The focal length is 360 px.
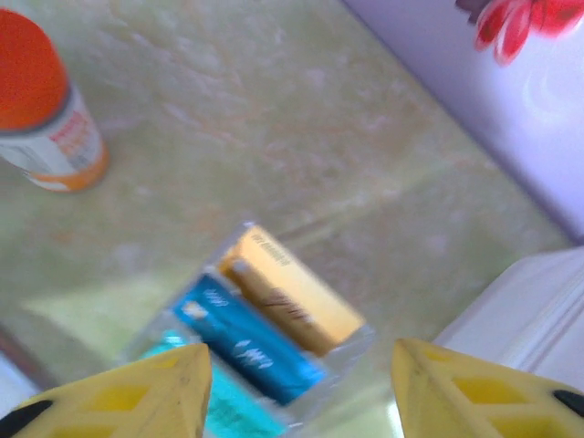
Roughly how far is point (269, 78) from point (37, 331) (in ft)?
0.835

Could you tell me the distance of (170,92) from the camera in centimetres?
28.3

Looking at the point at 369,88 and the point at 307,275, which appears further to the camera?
the point at 369,88

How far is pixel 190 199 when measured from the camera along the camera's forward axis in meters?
0.265

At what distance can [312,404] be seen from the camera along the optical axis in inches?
8.16

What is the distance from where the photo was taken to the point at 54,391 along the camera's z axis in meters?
0.067

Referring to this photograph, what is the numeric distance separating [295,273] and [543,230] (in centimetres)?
28.6

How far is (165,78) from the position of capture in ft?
0.935

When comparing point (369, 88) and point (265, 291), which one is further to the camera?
point (369, 88)

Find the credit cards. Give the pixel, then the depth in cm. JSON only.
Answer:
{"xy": [264, 315], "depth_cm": 21.7}

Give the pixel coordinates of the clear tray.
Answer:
(358,340)

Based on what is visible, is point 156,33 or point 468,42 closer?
point 156,33

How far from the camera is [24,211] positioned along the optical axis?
0.767 ft

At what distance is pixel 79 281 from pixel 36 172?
2.91 inches

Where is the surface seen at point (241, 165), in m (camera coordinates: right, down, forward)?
(-0.042, -0.043, 0.283)

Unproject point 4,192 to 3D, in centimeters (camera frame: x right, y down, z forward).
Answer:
(-19.3, -1.8, 23.4)

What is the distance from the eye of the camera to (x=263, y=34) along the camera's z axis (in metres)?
0.321

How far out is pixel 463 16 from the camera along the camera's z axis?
30.6cm

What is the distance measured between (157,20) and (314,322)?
0.275m
